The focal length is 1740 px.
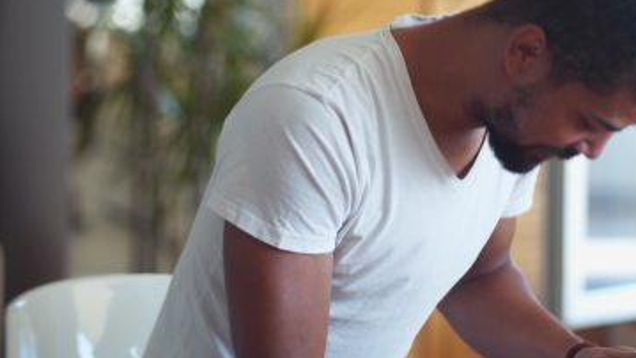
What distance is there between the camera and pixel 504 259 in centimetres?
218

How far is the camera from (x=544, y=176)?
478 cm

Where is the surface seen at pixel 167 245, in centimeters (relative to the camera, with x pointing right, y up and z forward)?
(-43, -19, 492)

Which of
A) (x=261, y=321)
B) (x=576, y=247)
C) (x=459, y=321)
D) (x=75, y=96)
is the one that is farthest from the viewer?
(x=75, y=96)

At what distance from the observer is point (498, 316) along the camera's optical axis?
2.14 m

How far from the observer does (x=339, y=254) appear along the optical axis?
6.04 feet

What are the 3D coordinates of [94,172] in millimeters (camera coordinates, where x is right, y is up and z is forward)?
(-969, 27, 7576)

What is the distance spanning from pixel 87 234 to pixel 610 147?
3.15 meters

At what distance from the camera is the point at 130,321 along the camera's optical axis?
234 cm

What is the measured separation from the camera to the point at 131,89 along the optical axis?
4.79m

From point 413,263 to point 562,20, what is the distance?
0.32m

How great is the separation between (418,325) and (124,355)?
1.69 feet

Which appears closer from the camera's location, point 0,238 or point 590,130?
point 590,130

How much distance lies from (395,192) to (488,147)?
148 millimetres

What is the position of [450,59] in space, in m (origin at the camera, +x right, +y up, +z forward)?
(0.14, 0.13, 1.86)

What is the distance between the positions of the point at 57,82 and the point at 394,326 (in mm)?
3211

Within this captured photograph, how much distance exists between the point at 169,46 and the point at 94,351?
8.27 ft

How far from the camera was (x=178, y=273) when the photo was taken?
1928 mm

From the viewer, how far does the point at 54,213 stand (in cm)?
506

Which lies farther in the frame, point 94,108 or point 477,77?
point 94,108

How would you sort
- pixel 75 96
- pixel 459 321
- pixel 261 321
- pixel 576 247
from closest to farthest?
pixel 261 321, pixel 459 321, pixel 576 247, pixel 75 96

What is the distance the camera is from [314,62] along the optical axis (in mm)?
1855

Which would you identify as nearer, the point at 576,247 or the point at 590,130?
the point at 590,130
